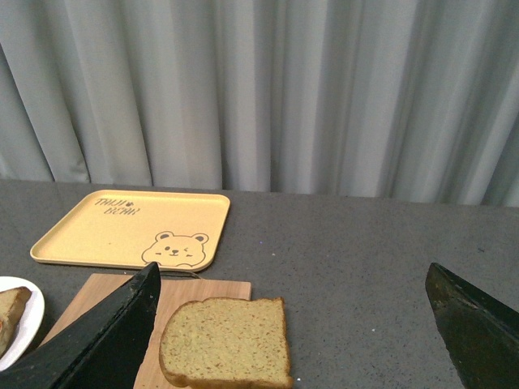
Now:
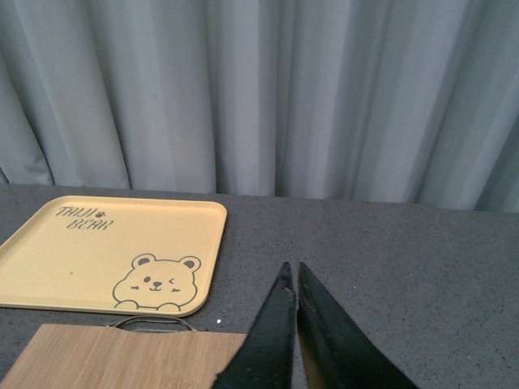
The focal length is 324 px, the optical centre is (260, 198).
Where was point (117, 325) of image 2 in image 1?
hidden
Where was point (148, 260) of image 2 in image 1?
[168, 235]
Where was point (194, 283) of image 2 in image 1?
[203, 251]
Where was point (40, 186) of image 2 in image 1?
[80, 184]
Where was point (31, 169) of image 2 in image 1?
[73, 170]
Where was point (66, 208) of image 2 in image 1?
[102, 199]
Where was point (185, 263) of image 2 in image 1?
[196, 238]
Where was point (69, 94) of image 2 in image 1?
[109, 109]
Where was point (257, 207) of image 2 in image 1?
[255, 200]
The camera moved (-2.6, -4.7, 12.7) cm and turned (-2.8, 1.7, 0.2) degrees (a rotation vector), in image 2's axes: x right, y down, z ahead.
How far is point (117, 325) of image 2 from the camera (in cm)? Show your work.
In image 1: hidden, so can't triangulate
Depth by eye: about 35.6 cm
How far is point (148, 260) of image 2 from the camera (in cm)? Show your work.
In image 1: (168, 235)
Lens distortion: small
Without the rotation = (168, 235) rotated by (2.8, -1.7, -0.2) degrees = (158, 220)
Parallax in y = 220 - 260 = -40 px
Pixels from centre = 220 - 198 = 22 px
Depth = (focal length * move down - pixels from centre * move ahead) / parallax = (324 * (-4.7) - 22 * 12.7) / (-40) = (-1522.8 - 279.4) / (-40) = -1802.2 / (-40) = 45.1 cm
